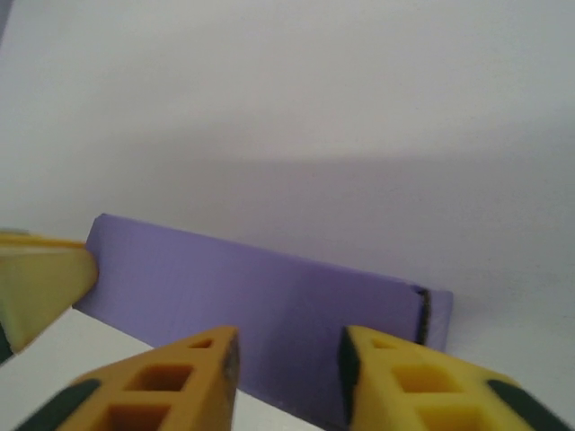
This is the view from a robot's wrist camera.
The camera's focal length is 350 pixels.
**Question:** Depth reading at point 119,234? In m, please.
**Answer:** About 0.158 m

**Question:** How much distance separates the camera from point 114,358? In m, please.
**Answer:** About 0.283 m

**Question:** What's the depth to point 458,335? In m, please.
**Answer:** About 0.174 m

